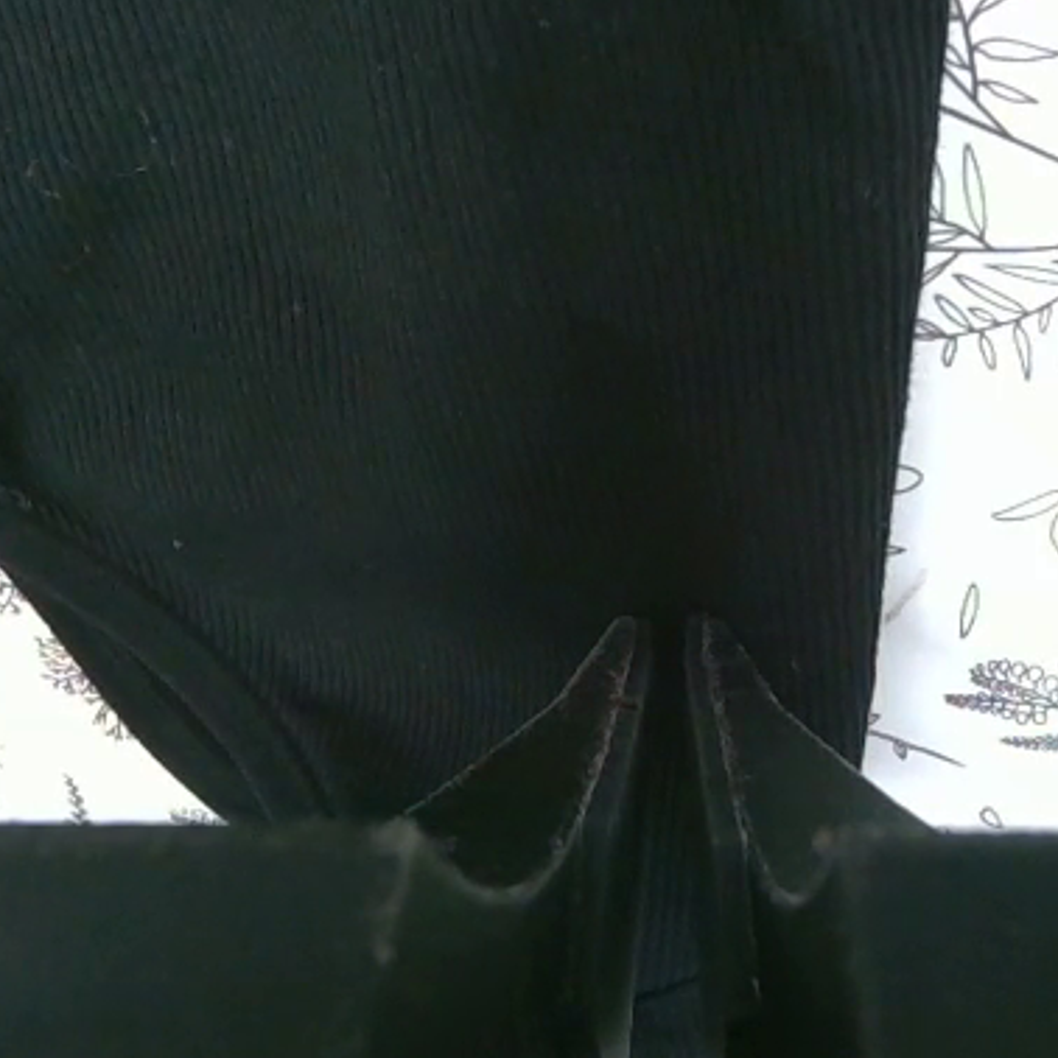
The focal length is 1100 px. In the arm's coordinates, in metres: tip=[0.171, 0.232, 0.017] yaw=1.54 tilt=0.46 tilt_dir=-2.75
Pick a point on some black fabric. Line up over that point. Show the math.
Black fabric: at (362, 239)
Spot straight below the gripper: (668, 643)
Offset right in the picture ~ -0.039 m
Offset up in the picture ~ 0.052 m
Picture right, in the arm's axes = (cos(yaw), sin(yaw)) = (cos(1.54), sin(1.54)) = (0.031, 1.000)
Picture up, in the arm's axes = (-sin(yaw), cos(yaw)) = (-1.000, 0.031)
Move = offset right * picture right + offset up * picture up = -0.039 * (0.031, 1.000) + 0.052 * (-1.000, 0.031) = (-0.053, -0.037) m
New position = tip + move = (0.171, 0.232) + (-0.053, -0.037) = (0.118, 0.195) m
Distance to move = sqrt((-0.053)**2 + (-0.037)**2) = 0.065 m
Lined up already (within 0.02 m)? 0.065 >= 0.02, so no
